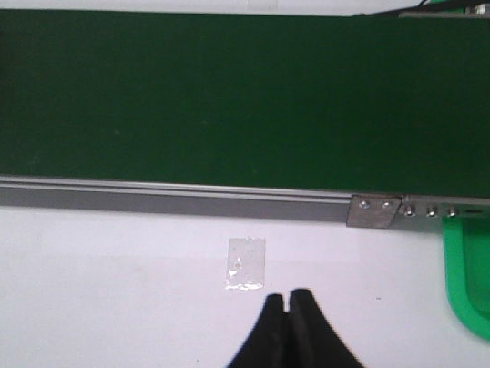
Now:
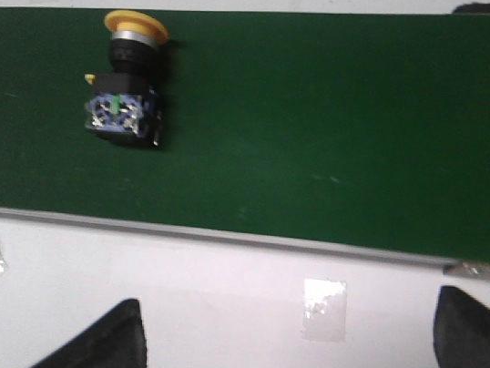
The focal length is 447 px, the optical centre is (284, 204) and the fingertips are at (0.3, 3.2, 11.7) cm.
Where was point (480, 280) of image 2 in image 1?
[377, 228]
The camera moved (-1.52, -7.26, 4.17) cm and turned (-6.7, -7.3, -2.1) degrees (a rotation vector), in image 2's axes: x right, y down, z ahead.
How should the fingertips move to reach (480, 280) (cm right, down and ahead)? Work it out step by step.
Same point in image 1: (377, 228)
Lens distortion: small
Without the rotation = (377, 228) rotated by (6.7, 7.3, 2.1) degrees = (438, 180)
Shift in y = 180 − 280 = -100 px
Pixels from centre = 180 − 204 = -24 px
Depth = (focal length × move down − pixels from centre × move ahead) / shift = (447 × (-7.26) − (-24) × 4.17) / (-100) = (-3245.22 − (-100.08)) / (-100) = -3145.14 / (-100) = 31.5 cm
Right of the camera ≈ 13.6 cm
Down from the camera ≈ 5.3 cm
From the fingertips = (right, down, depth) − fingertips = (13.6, 5.3, 31.5) − (0.3, 3.2, 11.7) = (13.3, 2.1, 19.8) cm
Would closing now pinch that exact spot? no
